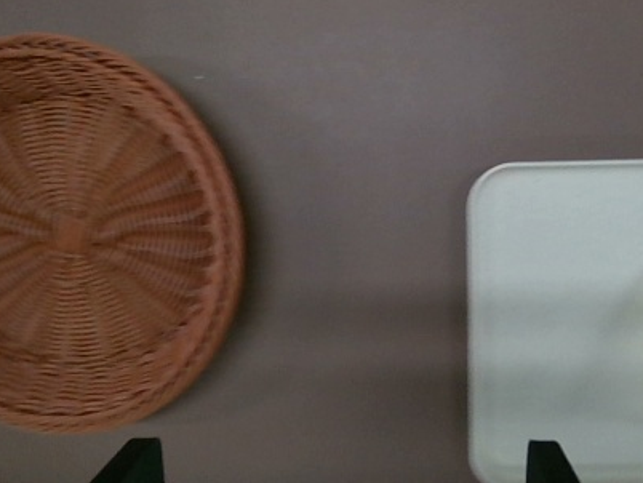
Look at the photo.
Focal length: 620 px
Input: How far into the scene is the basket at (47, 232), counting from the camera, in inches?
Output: 20.5 in
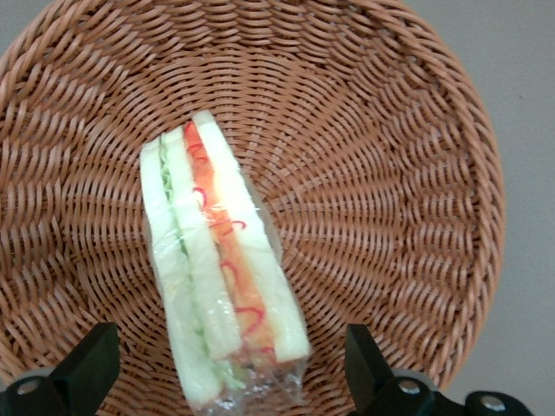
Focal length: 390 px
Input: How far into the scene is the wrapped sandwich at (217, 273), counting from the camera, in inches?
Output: 6.1 in
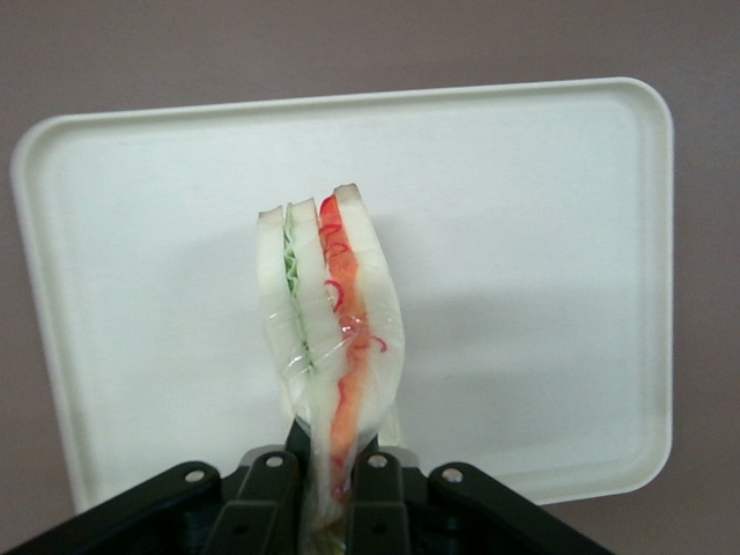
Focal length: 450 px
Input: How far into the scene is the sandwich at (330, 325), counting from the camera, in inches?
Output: 5.9 in
